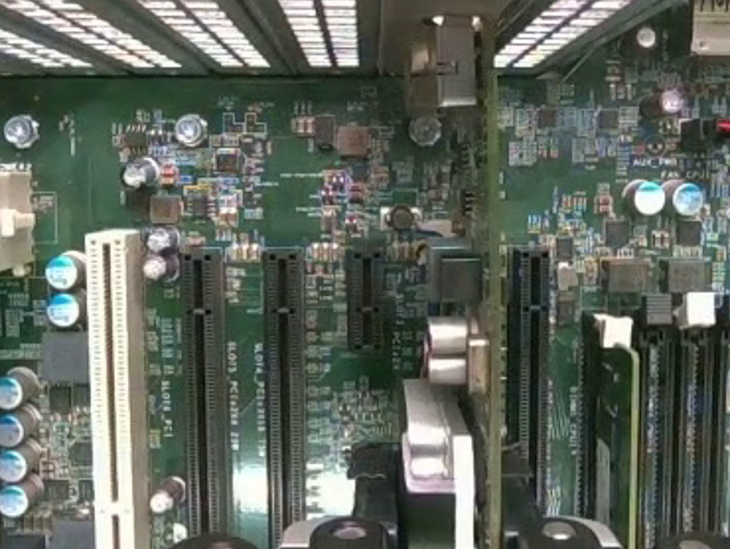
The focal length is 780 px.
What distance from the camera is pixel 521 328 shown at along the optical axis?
19.3 cm

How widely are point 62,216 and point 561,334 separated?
0.13 m

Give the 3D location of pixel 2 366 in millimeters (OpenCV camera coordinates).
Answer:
(-90, 23, 198)

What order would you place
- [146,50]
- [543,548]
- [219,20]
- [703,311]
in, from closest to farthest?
[543,548] < [219,20] < [146,50] < [703,311]

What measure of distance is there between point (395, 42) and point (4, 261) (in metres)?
0.10

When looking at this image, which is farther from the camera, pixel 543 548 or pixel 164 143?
pixel 164 143

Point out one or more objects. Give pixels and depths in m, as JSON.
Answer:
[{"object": "green motherboard", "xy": [265, 172], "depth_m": 0.193}, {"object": "gpu", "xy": [438, 538], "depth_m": 0.121}]

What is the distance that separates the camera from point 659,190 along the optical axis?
7.31 inches

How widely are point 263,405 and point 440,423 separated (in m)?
0.07

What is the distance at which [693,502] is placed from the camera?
20.1cm

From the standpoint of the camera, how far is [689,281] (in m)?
0.19

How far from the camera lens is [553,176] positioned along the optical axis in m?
0.19

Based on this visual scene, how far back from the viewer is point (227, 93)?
0.19 m

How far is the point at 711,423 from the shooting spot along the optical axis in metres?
0.20

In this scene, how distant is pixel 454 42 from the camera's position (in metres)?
0.12

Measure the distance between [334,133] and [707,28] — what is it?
0.09m

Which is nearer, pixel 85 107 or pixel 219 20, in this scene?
pixel 219 20

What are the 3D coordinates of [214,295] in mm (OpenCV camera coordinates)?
(-37, 5, 194)
